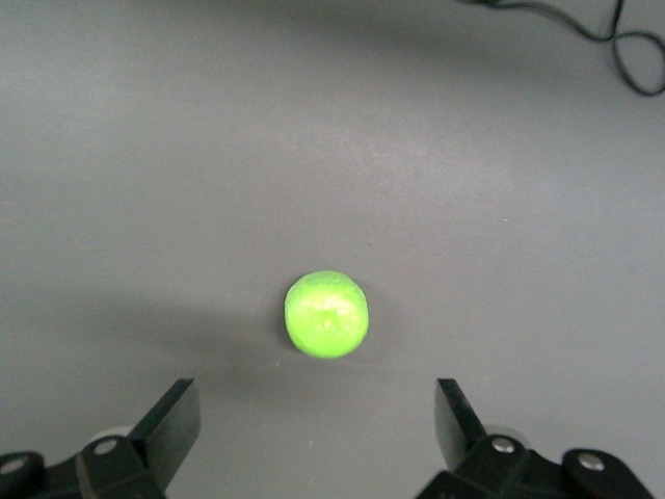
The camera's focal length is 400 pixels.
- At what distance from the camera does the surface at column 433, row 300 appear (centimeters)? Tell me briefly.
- From the viewpoint of this photo, the surface at column 433, row 300 is 39.0 centimeters away.
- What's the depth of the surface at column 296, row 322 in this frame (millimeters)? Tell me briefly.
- Along the camera's viewing axis, the surface at column 296, row 322 is 322 millimeters out.
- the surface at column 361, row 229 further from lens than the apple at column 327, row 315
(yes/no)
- Yes
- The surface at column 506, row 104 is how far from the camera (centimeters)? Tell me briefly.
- The surface at column 506, row 104 is at a depth of 38.3 centimeters.
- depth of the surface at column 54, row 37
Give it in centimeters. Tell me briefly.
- The camera is separated from the surface at column 54, row 37 by 36.3 centimeters.
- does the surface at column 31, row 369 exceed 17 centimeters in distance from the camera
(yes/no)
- Yes
